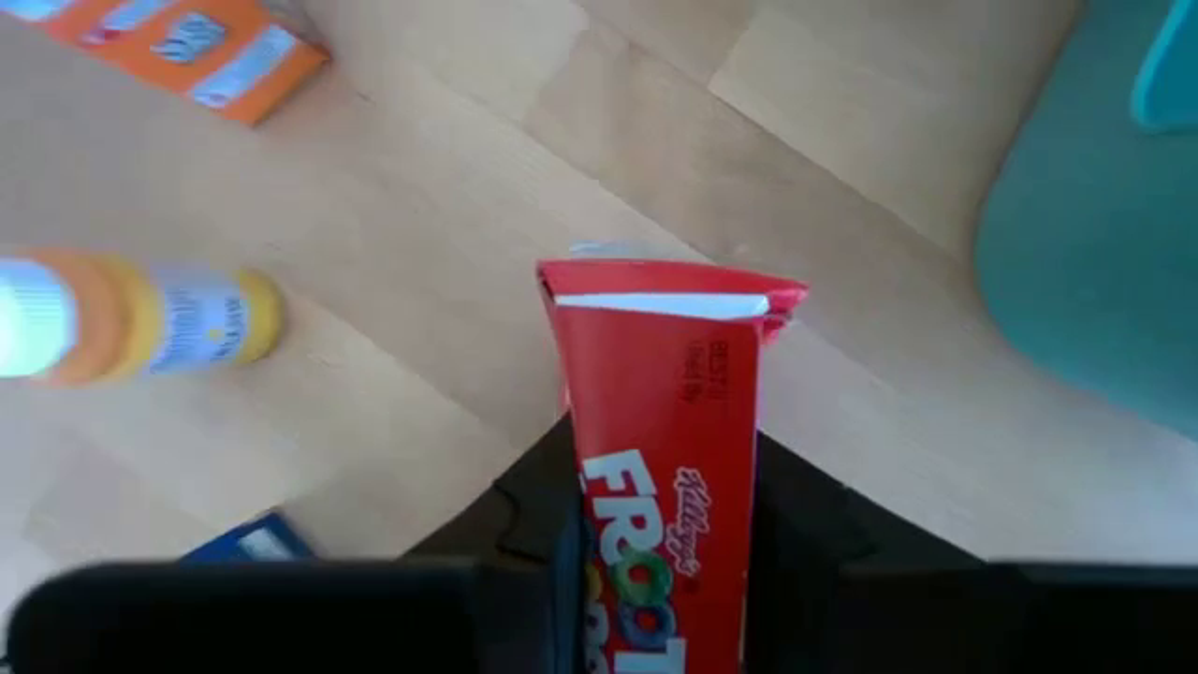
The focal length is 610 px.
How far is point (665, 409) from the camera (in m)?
0.071
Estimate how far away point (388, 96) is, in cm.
21.7
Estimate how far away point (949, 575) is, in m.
0.043
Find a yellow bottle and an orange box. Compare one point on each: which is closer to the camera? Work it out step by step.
Yellow bottle: at (105, 319), depth ~ 14.8 cm
Orange box: at (210, 47), depth ~ 17.5 cm
Comparison: 14.8 < 17.5
Closer to the camera: yellow bottle
